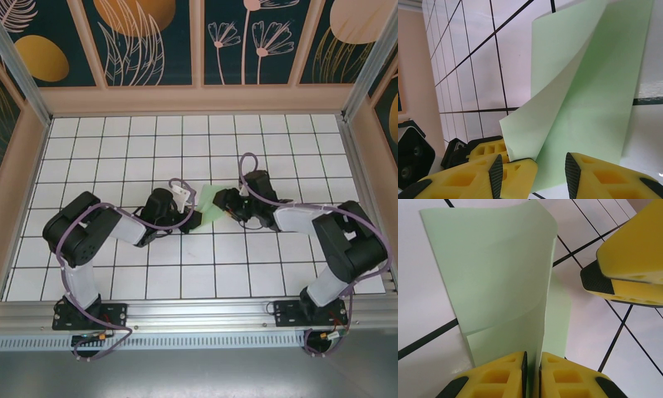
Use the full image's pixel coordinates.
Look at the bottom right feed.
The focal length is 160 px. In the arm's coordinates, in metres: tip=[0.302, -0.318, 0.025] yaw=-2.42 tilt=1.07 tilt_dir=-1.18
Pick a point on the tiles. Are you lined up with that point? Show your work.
Tiles: at (429, 298)
Where the gripper would land if lowered vertically: (532, 359)
Offset right in the picture ≈ -0.060 m
Offset up in the picture ≈ 0.030 m
Picture right, in the arm's axes = (cos(yaw), sin(yaw)) = (cos(-2.42), sin(-2.42)) = (-0.751, -0.661)
Picture up, in the arm's axes = (-sin(yaw), cos(yaw)) = (0.661, -0.751)
Move = offset right × picture right + offset up × picture up = -0.060 × (-0.751, -0.661) + 0.030 × (0.661, -0.751) = (0.065, 0.017) m
Goal = tip + move = (0.302, -0.318) + (0.065, 0.017) = (0.367, -0.301) m
Distance to move = √(0.065² + 0.017²) = 0.067 m
Lined up (within 0.02 m)? 0.067 ≥ 0.02, so no
